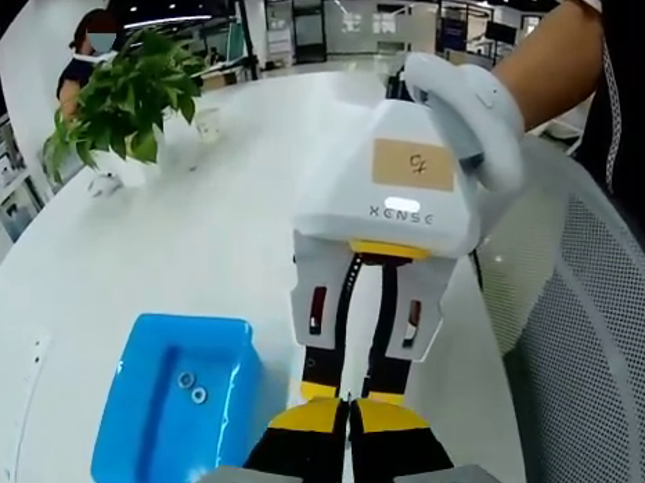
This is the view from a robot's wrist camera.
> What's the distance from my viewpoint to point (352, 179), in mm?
Around 87 mm.
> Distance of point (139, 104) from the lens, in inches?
Around 15.6 in.
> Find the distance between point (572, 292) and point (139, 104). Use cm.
Around 66.4 cm.
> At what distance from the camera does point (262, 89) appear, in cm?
Around 121.4 cm.
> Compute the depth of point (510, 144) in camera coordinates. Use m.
Around 0.081 m.
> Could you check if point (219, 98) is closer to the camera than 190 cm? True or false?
True.
